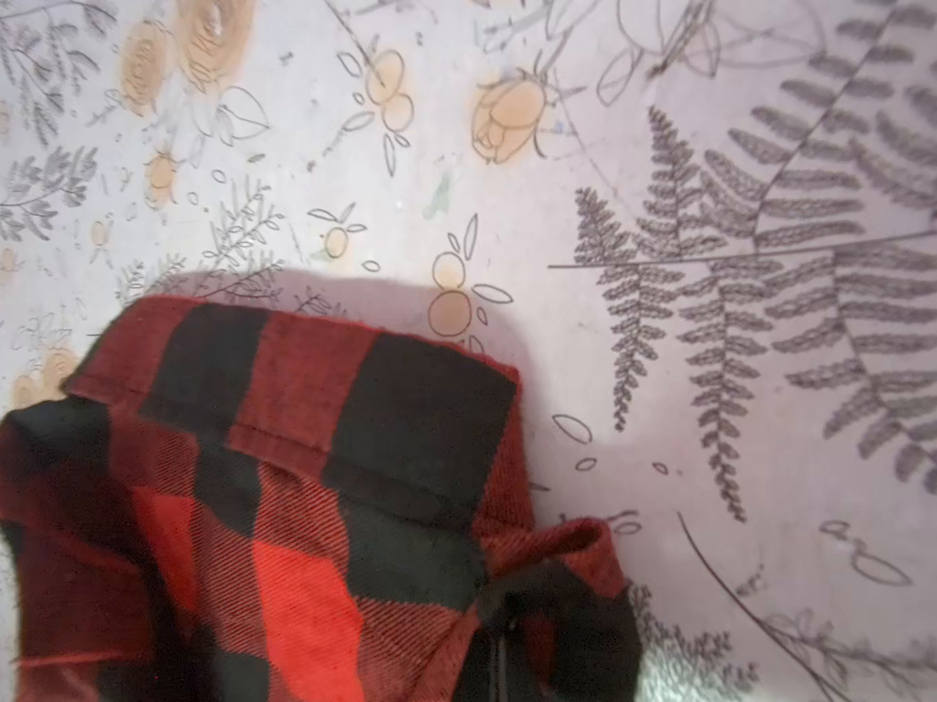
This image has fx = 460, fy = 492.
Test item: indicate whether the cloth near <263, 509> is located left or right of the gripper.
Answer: Left
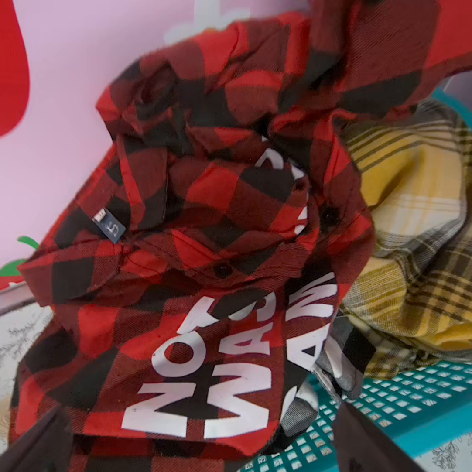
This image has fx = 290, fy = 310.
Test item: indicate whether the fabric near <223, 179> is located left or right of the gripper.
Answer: Right
